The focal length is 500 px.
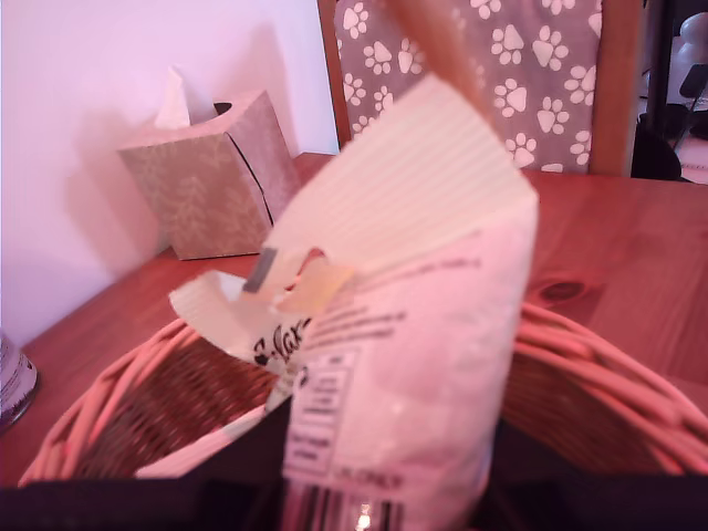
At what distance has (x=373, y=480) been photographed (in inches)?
2.75

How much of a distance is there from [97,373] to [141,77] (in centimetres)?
27.1

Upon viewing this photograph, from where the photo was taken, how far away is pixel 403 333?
7.6 centimetres

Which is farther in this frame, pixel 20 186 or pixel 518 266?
pixel 20 186

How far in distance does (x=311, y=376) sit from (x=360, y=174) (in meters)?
0.034

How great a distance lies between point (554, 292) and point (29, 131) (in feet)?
1.392

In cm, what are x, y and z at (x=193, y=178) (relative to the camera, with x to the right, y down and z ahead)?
(-14.1, -7.8, 41.8)

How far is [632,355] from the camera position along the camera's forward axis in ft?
0.913

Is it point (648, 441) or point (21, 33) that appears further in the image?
point (21, 33)

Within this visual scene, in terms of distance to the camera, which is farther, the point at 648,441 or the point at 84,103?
the point at 84,103

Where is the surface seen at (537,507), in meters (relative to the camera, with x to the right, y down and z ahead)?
(0.022, 0.030, 0.064)

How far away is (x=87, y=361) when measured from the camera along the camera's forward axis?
0.398 meters

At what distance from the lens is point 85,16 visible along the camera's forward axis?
42.0 centimetres

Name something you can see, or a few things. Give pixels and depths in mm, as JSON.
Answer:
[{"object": "whitish bag", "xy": [409, 321], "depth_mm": 76}, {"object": "tissue box", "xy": [211, 178], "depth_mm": 415}]

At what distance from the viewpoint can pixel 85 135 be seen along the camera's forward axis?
0.441 meters

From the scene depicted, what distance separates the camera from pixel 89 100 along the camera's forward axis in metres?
0.437

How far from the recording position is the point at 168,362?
0.202m

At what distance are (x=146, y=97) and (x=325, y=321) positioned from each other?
0.469m
